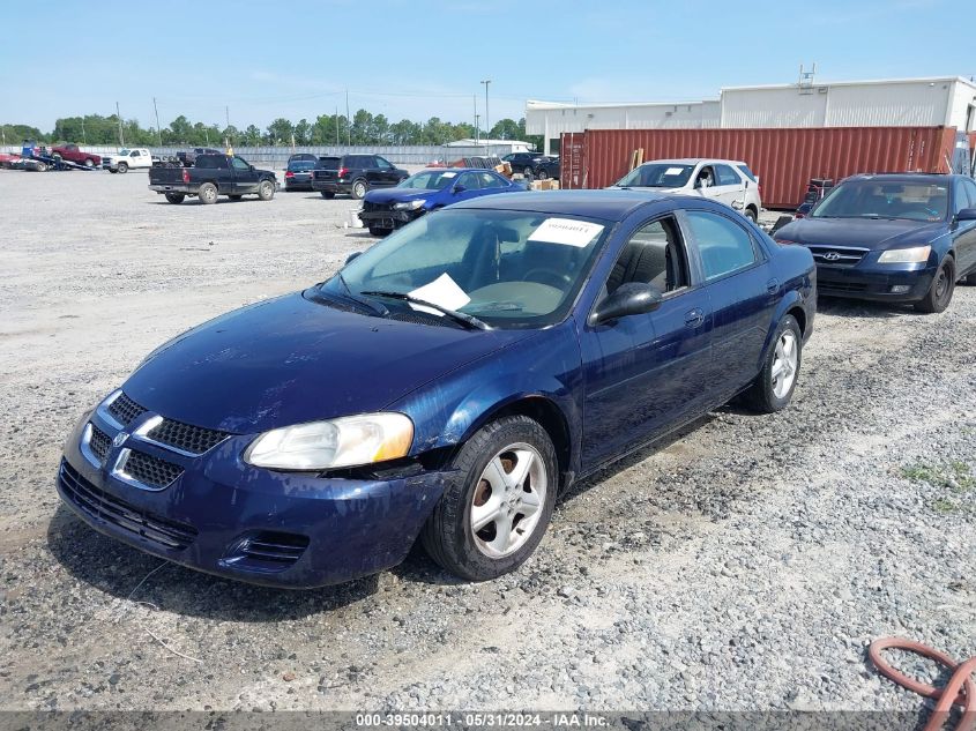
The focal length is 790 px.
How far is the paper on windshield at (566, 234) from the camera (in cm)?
411.3
